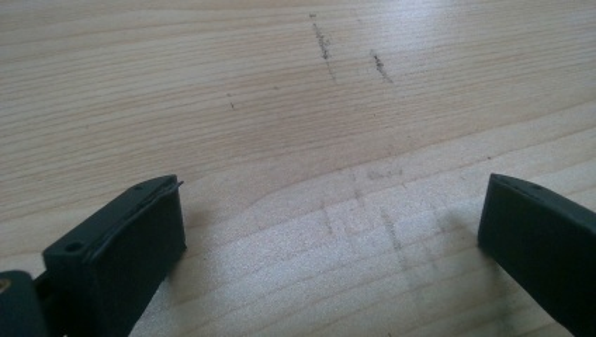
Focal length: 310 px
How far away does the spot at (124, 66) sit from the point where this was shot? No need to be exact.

The depth is 13 centimeters.

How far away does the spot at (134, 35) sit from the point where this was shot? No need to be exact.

The depth is 14 centimeters.

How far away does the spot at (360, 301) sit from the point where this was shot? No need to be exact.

The depth is 9 centimeters.

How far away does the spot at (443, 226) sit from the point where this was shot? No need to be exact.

The depth is 10 centimeters.

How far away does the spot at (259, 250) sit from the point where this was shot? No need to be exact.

The depth is 10 centimeters.

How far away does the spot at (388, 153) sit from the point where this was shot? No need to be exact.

The depth is 11 centimeters.

